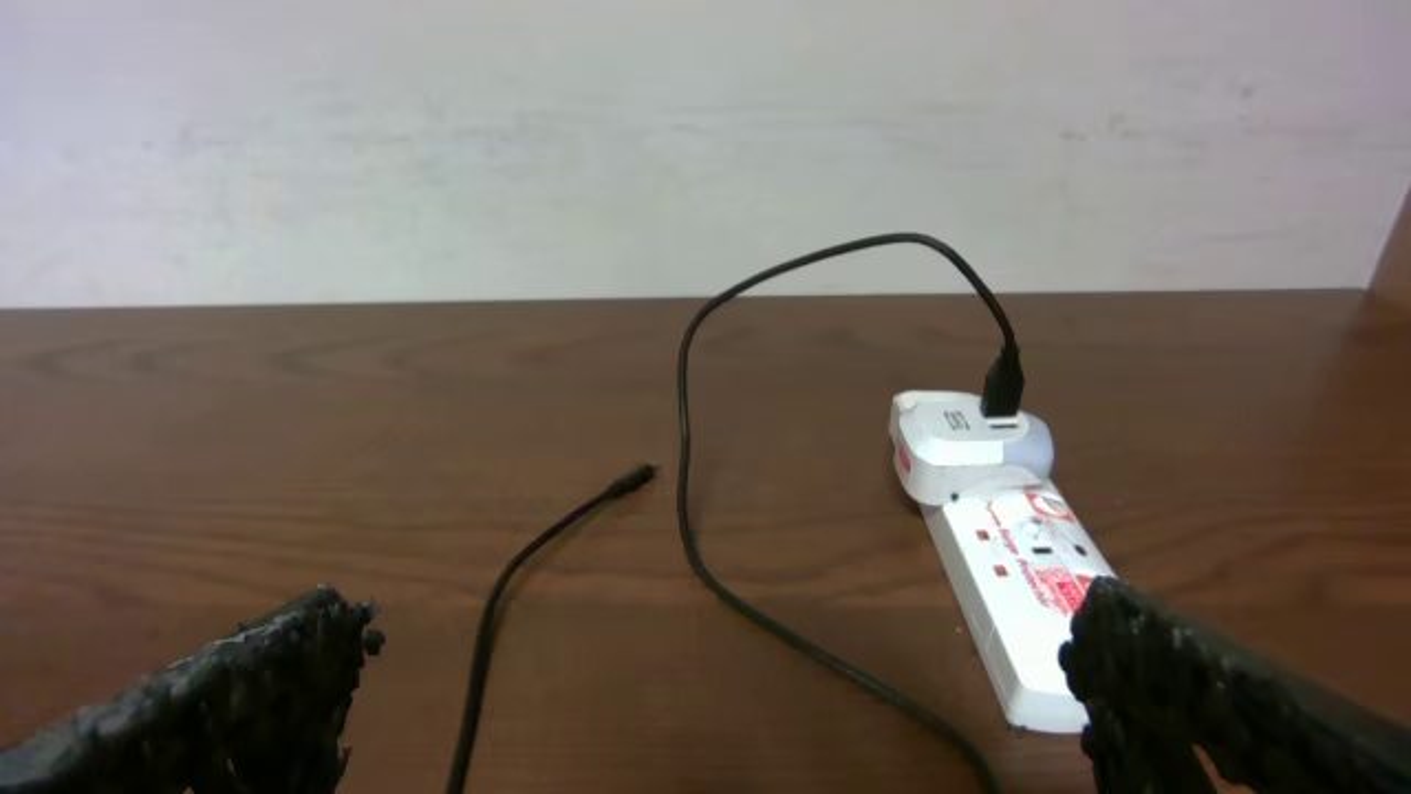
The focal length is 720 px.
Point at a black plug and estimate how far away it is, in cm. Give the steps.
Pixel: (1002, 395)
Endpoints: (998, 416), (1012, 344)
Apparent span = √((1012 − 998)² + (416 − 344)²) = 73 px
Real span ≈ 3.6 cm
Distance = focal length × real span ÷ apparent span = 720 × 3.6 ÷ 73 = 35.5 cm
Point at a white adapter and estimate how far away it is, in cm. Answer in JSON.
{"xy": [1021, 559], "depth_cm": 30.8}
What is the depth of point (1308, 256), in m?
0.61
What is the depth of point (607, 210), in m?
0.58
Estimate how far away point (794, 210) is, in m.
0.59
